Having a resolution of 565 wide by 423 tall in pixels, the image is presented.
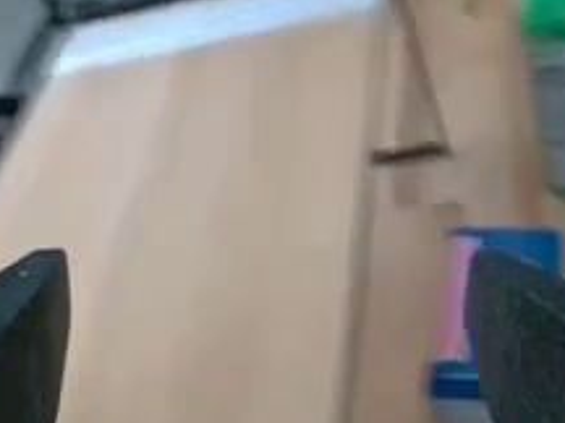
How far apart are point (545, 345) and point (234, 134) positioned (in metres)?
0.294

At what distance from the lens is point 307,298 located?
0.301m

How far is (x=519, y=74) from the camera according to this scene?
22.16 inches

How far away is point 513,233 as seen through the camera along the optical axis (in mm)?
321

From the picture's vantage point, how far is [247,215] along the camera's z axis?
339 millimetres

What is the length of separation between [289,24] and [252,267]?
15.5 centimetres

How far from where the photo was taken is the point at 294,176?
1.133 ft

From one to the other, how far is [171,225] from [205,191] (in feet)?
0.069

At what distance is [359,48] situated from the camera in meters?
0.390

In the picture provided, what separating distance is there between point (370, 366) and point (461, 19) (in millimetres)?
292

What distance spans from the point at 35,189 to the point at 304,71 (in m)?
0.140

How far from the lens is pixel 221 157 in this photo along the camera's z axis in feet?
1.209

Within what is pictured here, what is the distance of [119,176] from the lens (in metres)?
0.384

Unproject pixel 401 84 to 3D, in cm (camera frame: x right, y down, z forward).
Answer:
(8.0, -8.8, 59.0)

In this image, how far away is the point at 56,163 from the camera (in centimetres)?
40.6

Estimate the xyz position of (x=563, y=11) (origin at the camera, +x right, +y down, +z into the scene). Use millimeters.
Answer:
(129, -93, 399)

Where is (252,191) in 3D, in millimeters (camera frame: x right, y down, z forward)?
(-13, -9, 348)
